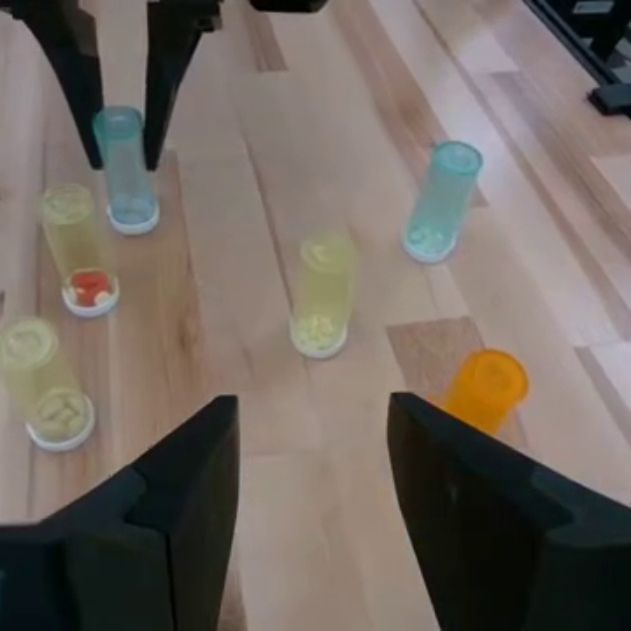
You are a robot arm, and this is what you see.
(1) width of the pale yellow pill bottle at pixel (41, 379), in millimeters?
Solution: I'd say 21 millimeters.
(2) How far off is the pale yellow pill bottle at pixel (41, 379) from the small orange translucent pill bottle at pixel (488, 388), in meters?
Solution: I get 0.152 meters.
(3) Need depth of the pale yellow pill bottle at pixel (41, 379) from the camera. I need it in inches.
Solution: The pale yellow pill bottle at pixel (41, 379) sits about 7.6 inches away.
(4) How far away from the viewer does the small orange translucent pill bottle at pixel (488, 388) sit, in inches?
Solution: Somewhere near 7.5 inches.
